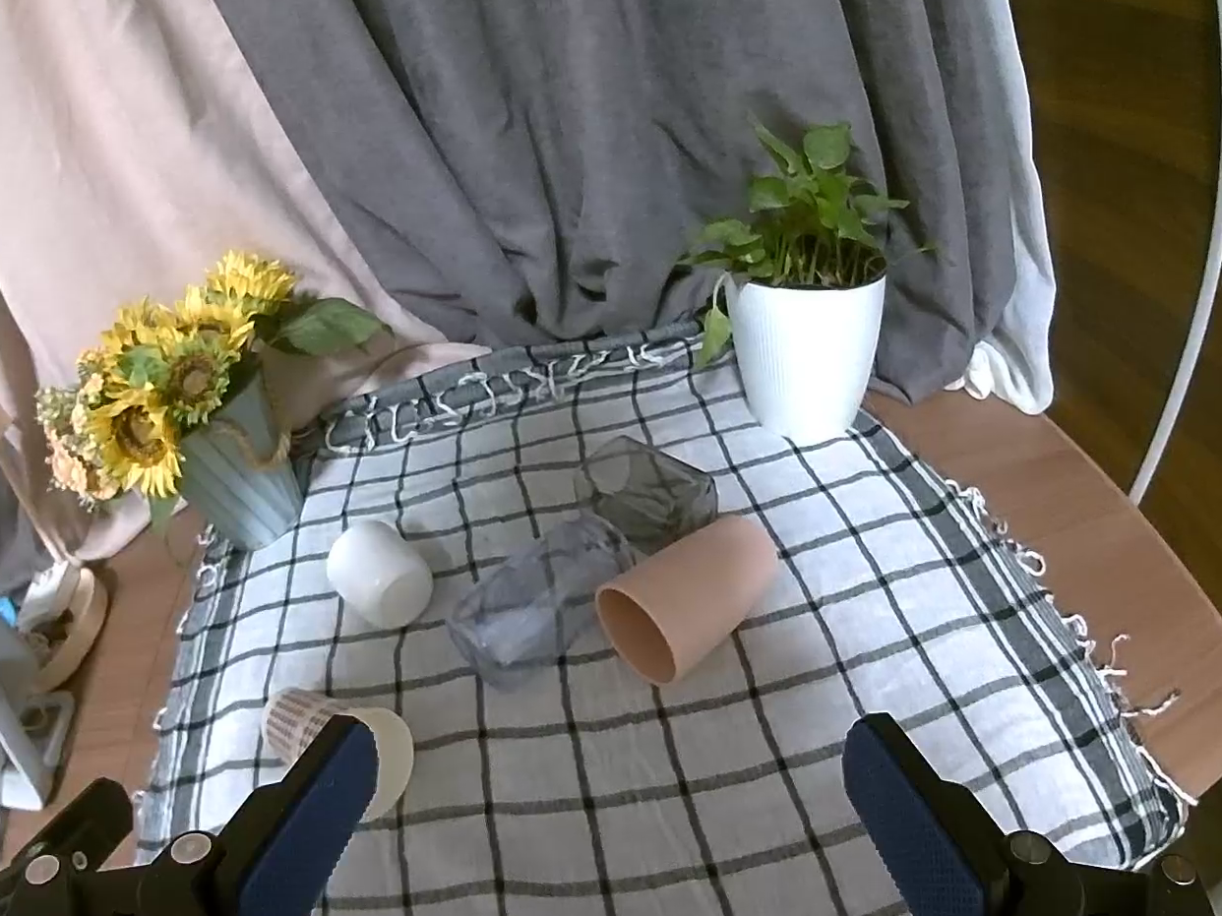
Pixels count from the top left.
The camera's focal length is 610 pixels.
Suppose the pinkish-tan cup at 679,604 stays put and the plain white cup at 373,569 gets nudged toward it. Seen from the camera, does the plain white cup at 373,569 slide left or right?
right

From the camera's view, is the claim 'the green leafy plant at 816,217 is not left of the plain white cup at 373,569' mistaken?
no

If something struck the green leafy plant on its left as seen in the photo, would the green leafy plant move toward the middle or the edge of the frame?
the edge

